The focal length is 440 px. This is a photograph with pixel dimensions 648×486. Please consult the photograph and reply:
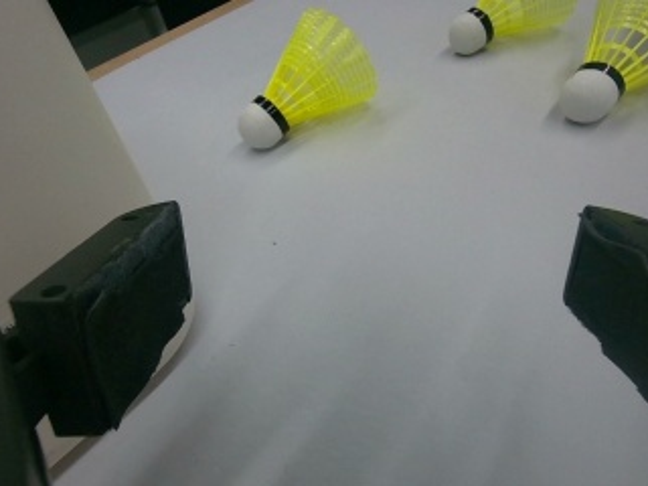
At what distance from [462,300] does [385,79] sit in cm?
19.8

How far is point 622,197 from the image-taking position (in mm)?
188

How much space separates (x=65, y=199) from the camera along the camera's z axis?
0.121 metres

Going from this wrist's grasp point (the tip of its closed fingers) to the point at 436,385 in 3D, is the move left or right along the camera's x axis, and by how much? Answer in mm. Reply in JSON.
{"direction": "right", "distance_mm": 22}

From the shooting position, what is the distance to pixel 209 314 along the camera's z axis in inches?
7.26

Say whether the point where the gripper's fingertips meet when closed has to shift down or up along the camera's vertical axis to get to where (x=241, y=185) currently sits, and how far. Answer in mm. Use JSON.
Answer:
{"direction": "up", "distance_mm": 34}

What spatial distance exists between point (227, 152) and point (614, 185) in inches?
8.29

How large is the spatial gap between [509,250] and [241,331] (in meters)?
0.114

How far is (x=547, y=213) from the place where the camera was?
19.0 cm

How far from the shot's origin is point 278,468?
13.5 cm

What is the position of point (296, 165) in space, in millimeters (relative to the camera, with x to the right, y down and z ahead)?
(-15, -44, 252)

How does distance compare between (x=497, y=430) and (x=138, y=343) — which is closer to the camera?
(x=138, y=343)

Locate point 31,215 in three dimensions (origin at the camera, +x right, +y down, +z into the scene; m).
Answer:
(-0.074, -0.007, 0.114)

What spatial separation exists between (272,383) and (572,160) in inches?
6.95

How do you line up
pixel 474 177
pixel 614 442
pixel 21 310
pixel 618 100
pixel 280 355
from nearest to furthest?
pixel 21 310 < pixel 614 442 < pixel 280 355 < pixel 474 177 < pixel 618 100

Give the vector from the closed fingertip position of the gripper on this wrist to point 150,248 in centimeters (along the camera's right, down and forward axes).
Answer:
(-4.8, -0.1, -2.6)

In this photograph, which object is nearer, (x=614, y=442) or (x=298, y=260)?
(x=614, y=442)

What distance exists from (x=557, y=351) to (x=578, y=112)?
145mm

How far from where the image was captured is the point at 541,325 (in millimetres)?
152

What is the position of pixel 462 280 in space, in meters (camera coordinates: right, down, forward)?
(0.055, 0.015, 0.173)

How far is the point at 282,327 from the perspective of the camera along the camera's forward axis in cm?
17.3

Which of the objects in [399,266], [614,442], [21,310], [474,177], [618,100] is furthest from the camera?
[618,100]

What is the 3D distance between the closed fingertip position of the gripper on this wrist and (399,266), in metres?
0.076

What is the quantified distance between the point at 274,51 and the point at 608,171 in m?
0.285

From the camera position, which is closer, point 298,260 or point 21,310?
point 21,310

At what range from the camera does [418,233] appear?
0.196 metres

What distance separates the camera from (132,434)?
0.501 ft
